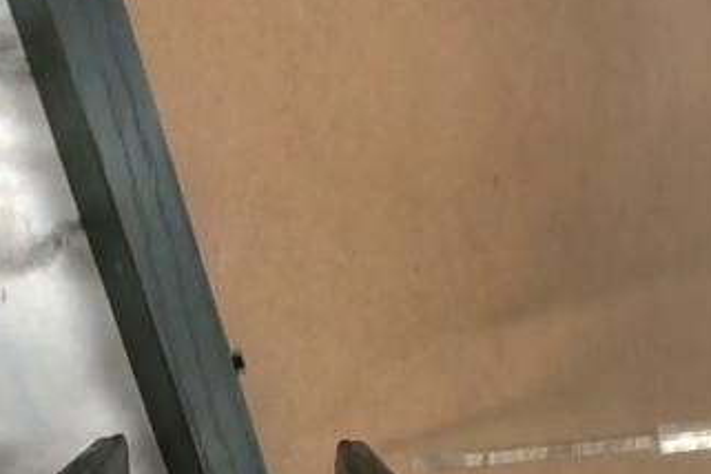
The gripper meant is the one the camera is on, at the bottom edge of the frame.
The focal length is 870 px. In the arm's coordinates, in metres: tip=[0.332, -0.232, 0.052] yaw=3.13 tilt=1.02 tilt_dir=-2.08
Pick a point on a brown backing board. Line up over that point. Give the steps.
Brown backing board: pixel (481, 60)
Going straight down, the gripper lands at: (128, 438)
Gap right in the image ≈ 0.095 m
Gap up in the image ≈ 0.091 m
Image right, in the arm's axes = (cos(yaw), sin(yaw)) = (cos(3.13), sin(3.13)) = (-1.000, 0.012)
Image up, in the arm's axes = (-sin(yaw), cos(yaw)) = (-0.012, -1.000)
Move = gap right × image right + gap up × image up = 0.095 × (-1.000, 0.012) + 0.091 × (-0.012, -1.000) = (-0.096, -0.090) m
Goal = tip + move = (0.332, -0.232) + (-0.096, -0.090) = (0.236, -0.322) m
Length of the move = √((-0.096)² + (-0.090)²) = 0.132 m
Lined up to begin with (within 0.02 m)? 0.132 ≥ 0.02, so no
